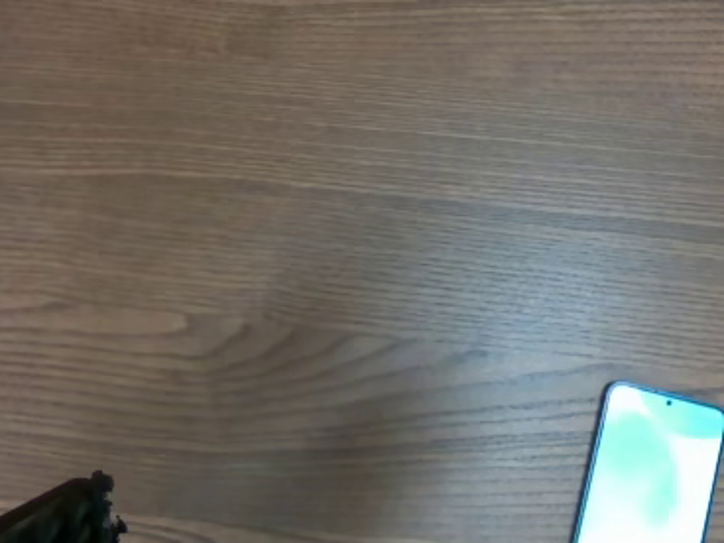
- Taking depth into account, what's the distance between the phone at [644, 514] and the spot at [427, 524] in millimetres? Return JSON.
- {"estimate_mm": 129}
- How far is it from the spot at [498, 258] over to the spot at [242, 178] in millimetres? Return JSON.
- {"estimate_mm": 170}
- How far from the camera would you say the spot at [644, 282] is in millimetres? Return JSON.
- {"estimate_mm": 389}
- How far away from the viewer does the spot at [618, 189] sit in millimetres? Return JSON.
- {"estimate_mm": 398}
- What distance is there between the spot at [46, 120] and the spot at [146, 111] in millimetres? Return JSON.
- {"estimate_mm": 65}
